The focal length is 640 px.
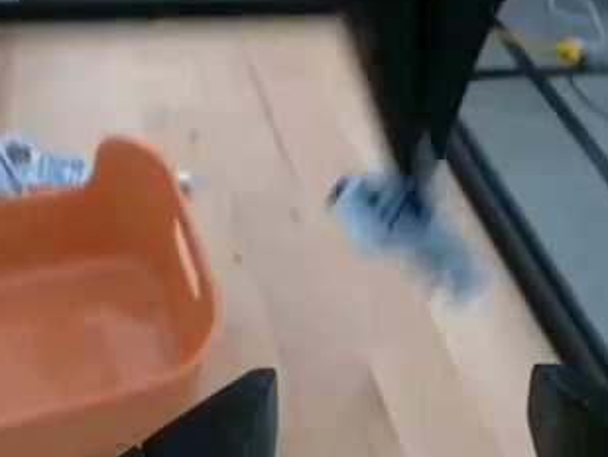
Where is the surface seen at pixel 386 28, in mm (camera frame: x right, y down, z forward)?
(18, -43, 142)

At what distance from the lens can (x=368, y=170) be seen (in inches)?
17.99

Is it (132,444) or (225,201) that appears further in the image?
(225,201)

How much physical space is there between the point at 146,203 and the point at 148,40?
0.803 ft

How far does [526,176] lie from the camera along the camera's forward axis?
187.0 cm

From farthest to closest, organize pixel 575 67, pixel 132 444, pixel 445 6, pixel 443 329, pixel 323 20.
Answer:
pixel 575 67 → pixel 323 20 → pixel 443 329 → pixel 132 444 → pixel 445 6

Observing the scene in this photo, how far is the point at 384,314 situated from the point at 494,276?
0.086 meters

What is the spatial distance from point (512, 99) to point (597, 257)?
72.6 cm

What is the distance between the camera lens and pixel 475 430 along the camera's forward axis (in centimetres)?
31.7

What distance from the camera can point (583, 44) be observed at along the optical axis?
2.520 metres

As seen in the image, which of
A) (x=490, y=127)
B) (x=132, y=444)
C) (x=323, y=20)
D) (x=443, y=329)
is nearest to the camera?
(x=132, y=444)

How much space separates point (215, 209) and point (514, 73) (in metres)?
2.105

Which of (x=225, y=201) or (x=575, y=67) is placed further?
(x=575, y=67)

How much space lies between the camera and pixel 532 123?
207.3cm

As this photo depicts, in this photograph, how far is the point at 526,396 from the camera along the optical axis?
339 millimetres

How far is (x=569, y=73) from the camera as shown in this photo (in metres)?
2.329

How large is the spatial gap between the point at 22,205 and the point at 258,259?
13.3 centimetres

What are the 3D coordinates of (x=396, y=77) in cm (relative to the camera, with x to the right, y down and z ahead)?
(2.1, -3.4, 14.8)

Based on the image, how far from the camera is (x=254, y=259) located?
38.9 centimetres

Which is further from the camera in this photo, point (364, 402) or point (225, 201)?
point (225, 201)

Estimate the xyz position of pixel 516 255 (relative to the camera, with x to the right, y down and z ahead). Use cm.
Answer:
(13.8, 1.8, 40.3)

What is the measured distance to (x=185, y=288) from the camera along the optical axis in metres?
0.306

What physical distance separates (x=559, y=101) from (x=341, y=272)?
2053mm
